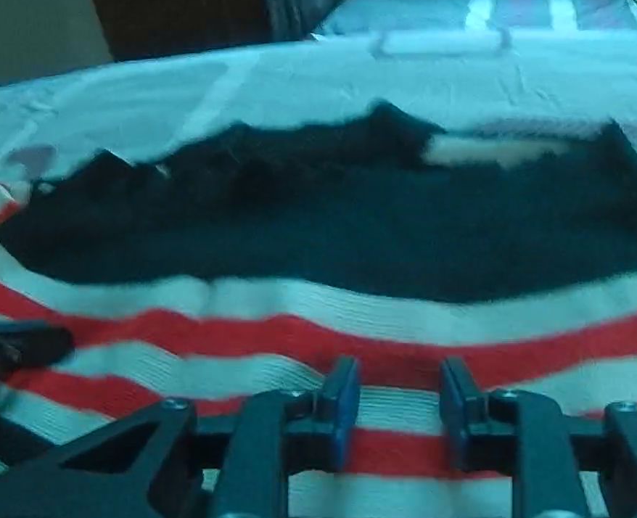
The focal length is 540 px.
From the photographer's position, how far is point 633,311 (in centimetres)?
16.1

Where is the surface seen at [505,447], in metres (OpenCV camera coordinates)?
(0.034, 0.035, 0.091)

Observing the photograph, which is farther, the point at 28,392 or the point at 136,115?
the point at 136,115

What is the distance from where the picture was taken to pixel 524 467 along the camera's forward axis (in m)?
0.068

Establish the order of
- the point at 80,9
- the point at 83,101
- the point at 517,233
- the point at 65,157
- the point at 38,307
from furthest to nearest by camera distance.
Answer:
the point at 80,9, the point at 83,101, the point at 65,157, the point at 38,307, the point at 517,233

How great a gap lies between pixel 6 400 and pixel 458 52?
1.173 feet

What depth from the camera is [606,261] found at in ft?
0.598

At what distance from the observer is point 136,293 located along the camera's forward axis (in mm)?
228

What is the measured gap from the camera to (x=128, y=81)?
18.93 inches

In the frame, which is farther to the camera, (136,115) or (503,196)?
(136,115)

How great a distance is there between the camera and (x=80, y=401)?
0.186m

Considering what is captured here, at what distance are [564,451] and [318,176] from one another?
21.4 cm

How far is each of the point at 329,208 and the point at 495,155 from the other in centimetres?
8.7

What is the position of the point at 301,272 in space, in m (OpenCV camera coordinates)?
(-0.007, 0.005, 0.212)

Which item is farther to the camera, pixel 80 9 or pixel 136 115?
pixel 80 9

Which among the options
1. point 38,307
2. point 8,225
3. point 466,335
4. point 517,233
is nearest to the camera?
point 466,335

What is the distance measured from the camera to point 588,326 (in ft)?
0.538

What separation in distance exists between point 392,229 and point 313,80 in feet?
0.637

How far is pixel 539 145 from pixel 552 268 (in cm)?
8.9

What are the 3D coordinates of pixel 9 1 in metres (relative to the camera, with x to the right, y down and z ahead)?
(-1.278, -0.988, 1.706)

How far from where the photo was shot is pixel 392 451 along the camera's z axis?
0.509 ft

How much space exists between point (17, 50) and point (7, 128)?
1.734 metres

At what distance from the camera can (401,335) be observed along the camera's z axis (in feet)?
0.592
